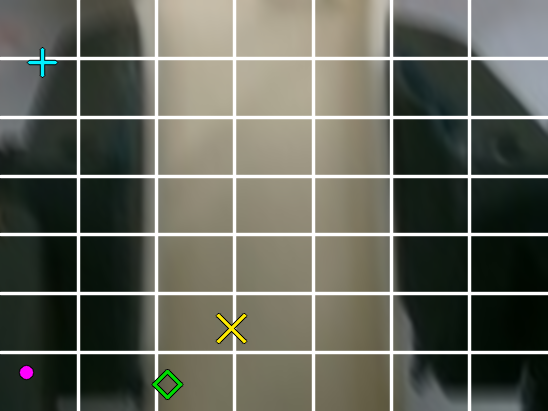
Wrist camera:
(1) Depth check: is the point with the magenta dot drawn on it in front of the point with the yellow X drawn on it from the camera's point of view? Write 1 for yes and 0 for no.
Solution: 1
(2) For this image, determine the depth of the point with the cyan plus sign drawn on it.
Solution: 11.2cm.
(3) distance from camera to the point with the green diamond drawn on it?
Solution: 9.7cm.
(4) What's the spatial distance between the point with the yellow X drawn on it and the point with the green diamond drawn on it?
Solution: 0.9cm.
